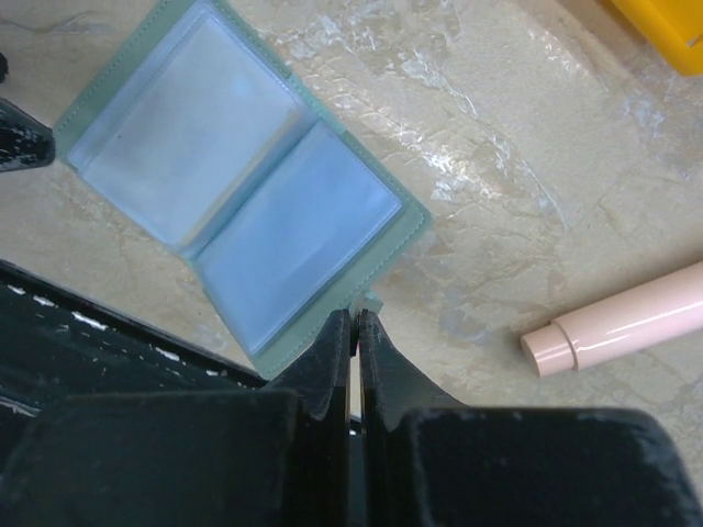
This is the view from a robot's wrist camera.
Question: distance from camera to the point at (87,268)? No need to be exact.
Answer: Approximately 22 cm

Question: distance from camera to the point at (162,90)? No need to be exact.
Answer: Approximately 18 cm

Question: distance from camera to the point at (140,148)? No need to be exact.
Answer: Approximately 19 cm

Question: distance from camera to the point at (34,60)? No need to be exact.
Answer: Approximately 19 cm

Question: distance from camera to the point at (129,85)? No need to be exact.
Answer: Approximately 19 cm

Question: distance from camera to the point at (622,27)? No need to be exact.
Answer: Approximately 21 cm

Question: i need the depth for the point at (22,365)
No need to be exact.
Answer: Approximately 23 cm

